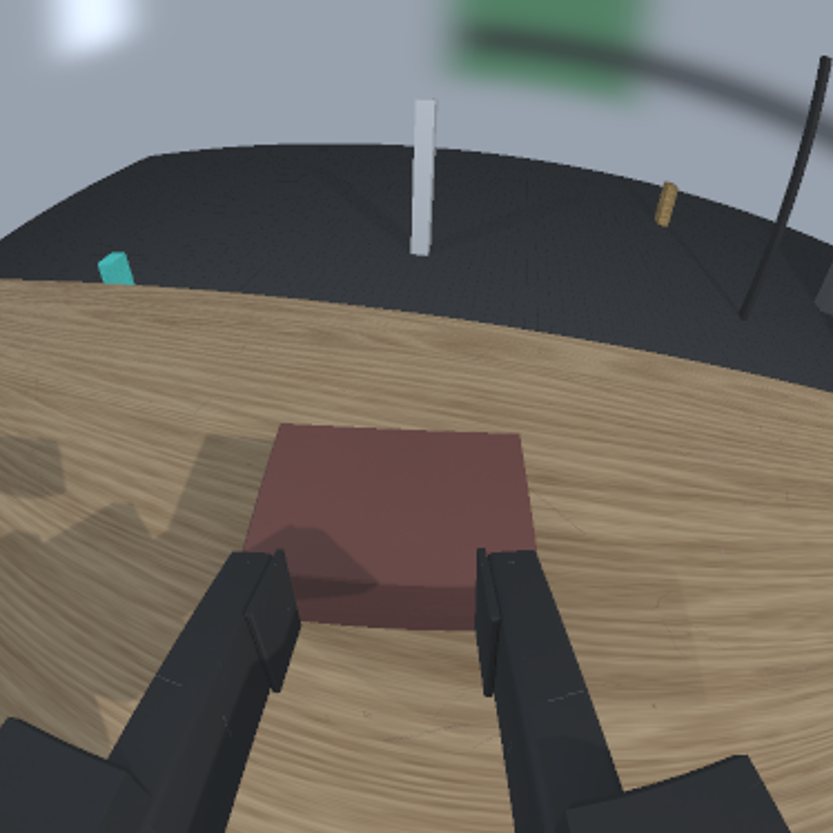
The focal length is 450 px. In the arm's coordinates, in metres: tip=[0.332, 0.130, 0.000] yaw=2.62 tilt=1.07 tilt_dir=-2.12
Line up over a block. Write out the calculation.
Block: at (390, 520)
Spot straight below the gripper: (392, 665)
Error right in the image ≈ -0.001 m
Error up in the image ≈ 0.033 m
Image right, in the arm's axes = (cos(yaw), sin(yaw)) = (cos(2.62), sin(2.62)) = (-0.867, 0.498)
Image up, in the arm's axes = (-sin(yaw), cos(yaw)) = (-0.498, -0.867)
Move = error right × image right + error up × image up = -0.001 × (-0.867, 0.498) + 0.033 × (-0.498, -0.867) = (-0.016, -0.029) m
Goal = tip + move = (0.332, 0.130) + (-0.016, -0.029) = (0.316, 0.101) m
Length of the move = √((-0.016)² + (-0.029)²) = 0.033 m
Lined up to begin with (within 0.02 m)? 0.033 ≥ 0.02, so no
